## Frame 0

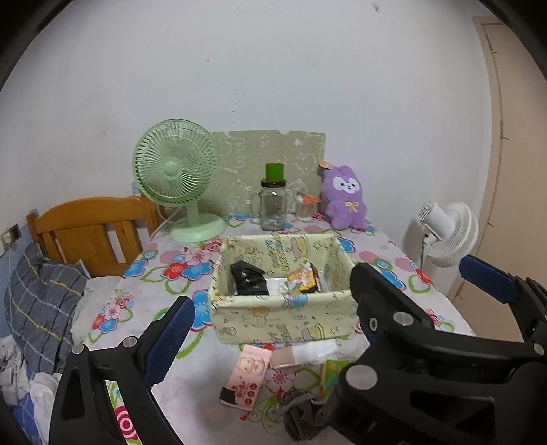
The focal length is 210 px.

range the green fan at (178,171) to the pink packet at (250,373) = 41.6 cm
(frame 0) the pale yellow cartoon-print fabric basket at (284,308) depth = 23.8 cm
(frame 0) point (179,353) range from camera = 25.2 cm
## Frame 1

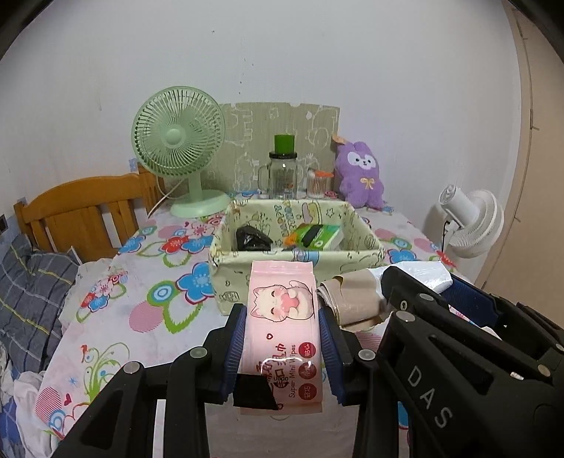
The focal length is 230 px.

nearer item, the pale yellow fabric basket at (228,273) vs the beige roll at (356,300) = the beige roll
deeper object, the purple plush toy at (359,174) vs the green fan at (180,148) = the purple plush toy
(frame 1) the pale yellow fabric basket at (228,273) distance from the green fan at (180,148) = 33.6 cm
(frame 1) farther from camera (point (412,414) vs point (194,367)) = point (194,367)
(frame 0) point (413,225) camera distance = 84.1 cm
